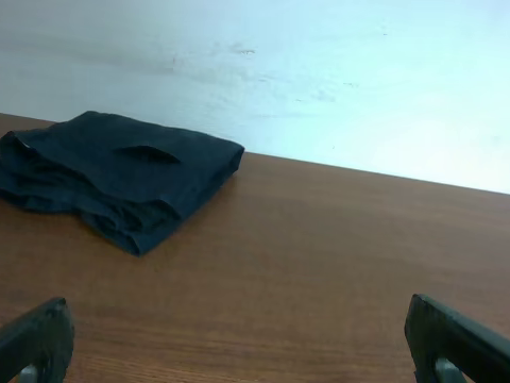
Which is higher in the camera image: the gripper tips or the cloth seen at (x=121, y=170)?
The cloth seen at (x=121, y=170).
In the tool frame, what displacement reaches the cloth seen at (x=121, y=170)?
Left by 0.150 meters; down by 0.091 meters; forward by 0.322 meters.
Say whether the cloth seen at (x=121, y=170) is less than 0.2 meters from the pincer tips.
No.
